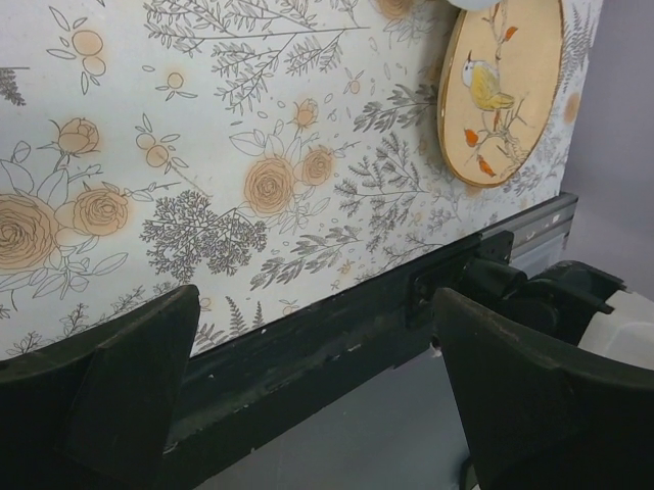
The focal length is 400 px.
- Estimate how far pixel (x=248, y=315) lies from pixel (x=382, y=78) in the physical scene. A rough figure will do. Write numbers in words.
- Twenty-one centimetres
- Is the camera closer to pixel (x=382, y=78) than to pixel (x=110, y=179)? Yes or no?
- No
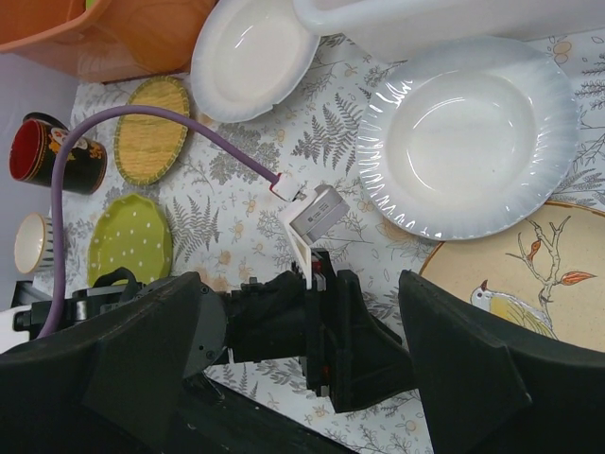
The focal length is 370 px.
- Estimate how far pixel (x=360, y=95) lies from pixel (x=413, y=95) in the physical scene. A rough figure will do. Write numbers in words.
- Eight centimetres
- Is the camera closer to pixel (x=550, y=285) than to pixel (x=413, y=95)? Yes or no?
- Yes
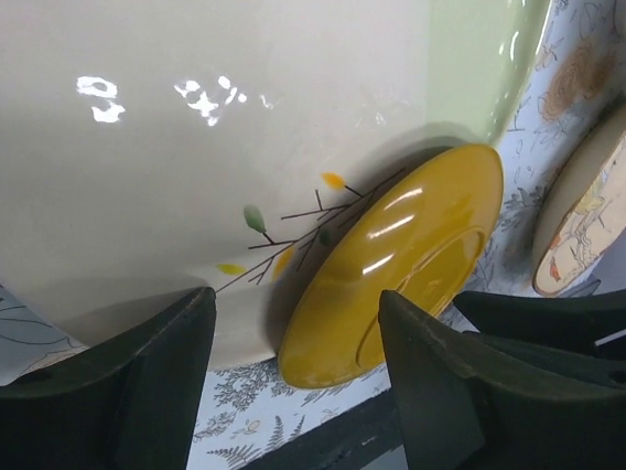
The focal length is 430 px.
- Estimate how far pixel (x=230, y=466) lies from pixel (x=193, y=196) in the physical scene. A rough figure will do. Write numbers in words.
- Nineteen centimetres
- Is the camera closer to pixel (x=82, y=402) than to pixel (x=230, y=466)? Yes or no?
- Yes
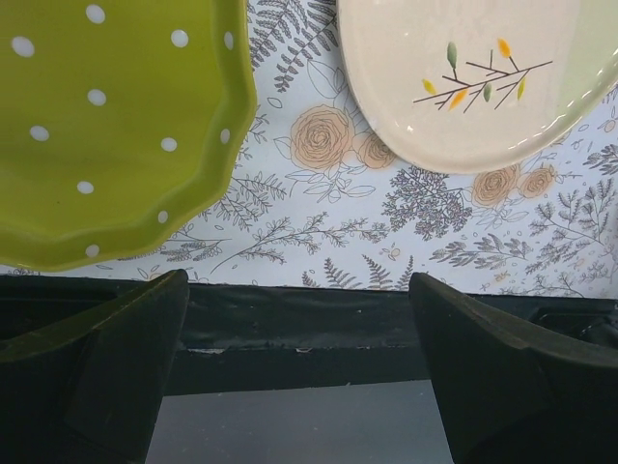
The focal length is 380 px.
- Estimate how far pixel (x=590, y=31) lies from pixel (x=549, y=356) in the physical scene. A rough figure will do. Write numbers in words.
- Twenty-six centimetres
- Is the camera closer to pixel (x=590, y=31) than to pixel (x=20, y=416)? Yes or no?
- No
